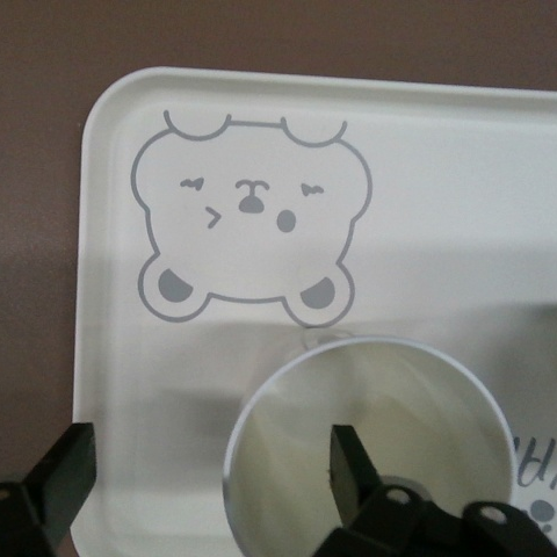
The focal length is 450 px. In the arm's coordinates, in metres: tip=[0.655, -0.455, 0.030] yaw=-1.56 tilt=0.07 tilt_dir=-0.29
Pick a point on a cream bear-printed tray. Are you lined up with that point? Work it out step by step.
Cream bear-printed tray: pixel (261, 208)
Spot straight below the gripper: (215, 423)
Error right in the image ≈ 0.022 m
Error up in the image ≈ 0.094 m
Image right, in the arm's axes = (cos(yaw), sin(yaw)) = (cos(-1.56), sin(-1.56)) = (0.011, -1.000)
Image up, in the arm's axes = (-sin(yaw), cos(yaw)) = (1.000, 0.011)
Move = error right · image right + error up · image up = 0.022 · (0.011, -1.000) + 0.094 · (1.000, 0.011) = (0.094, -0.021) m
New position = tip + move = (0.655, -0.455) + (0.094, -0.021) = (0.749, -0.476) m
Length of the move = √(0.094² + (-0.021)²) = 0.096 m
Lined up (within 0.02 m)? 0.096 ≥ 0.02, so no
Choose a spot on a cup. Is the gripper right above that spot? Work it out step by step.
Cup: pixel (431, 428)
Spot straight below the gripper: (215, 423)
Error right in the image ≈ 0.079 m
Error up in the image ≈ 0.009 m
Image right, in the arm's axes = (cos(yaw), sin(yaw)) = (cos(-1.56), sin(-1.56)) = (0.011, -1.000)
Image up, in the arm's axes = (-sin(yaw), cos(yaw)) = (1.000, 0.011)
Move = error right · image right + error up · image up = 0.079 · (0.011, -1.000) + 0.009 · (1.000, 0.011) = (0.010, -0.079) m
New position = tip + move = (0.655, -0.455) + (0.010, -0.079) = (0.665, -0.534) m
Length of the move = √(0.010² + (-0.079)²) = 0.080 m
Lined up (within 0.02 m)? 0.080 ≥ 0.02, so no
